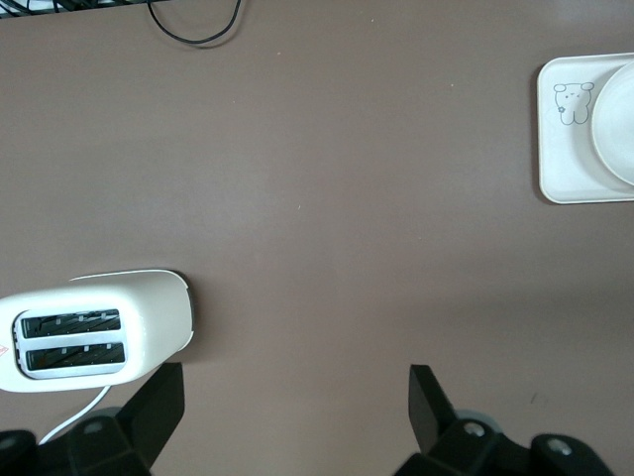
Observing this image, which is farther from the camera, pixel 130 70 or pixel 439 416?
pixel 130 70

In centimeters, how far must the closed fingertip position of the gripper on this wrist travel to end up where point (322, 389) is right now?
49.9

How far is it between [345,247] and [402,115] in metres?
0.227

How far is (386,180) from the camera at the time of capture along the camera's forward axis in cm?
61.1

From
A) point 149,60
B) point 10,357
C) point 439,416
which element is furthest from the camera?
point 149,60

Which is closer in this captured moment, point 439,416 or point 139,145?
point 439,416

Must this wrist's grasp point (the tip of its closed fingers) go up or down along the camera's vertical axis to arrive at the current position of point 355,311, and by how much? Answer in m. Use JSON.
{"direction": "down", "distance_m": 0.050}

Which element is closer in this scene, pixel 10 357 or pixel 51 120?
pixel 10 357

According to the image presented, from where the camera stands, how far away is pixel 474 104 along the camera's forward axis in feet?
1.967

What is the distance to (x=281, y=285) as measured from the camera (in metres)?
0.626

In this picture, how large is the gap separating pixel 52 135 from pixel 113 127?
0.105 m

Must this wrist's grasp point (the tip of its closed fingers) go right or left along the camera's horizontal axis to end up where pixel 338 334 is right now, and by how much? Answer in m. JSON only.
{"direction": "right", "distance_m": 0.040}

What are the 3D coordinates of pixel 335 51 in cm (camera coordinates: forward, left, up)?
(60.6, -2.4, 30.3)

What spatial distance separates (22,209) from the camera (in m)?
0.641

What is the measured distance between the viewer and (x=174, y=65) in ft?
2.030

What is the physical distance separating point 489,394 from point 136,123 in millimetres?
726

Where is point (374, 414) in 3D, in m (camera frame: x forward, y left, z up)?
(0.628, -0.090, -0.282)

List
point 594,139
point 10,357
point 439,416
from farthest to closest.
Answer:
point 594,139 → point 10,357 → point 439,416

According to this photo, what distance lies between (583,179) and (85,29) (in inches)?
32.77

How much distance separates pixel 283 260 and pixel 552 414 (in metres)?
0.499

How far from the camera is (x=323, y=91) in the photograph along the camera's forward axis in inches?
24.00

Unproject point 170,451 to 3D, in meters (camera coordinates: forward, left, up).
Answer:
(0.647, 0.254, -0.355)

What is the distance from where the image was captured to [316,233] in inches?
24.40

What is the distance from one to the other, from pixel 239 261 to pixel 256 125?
0.725 feet

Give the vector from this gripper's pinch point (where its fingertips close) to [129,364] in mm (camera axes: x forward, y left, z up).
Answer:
(314, 229, -91)

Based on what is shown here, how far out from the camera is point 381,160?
2.001ft

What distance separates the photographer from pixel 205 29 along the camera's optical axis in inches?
24.18
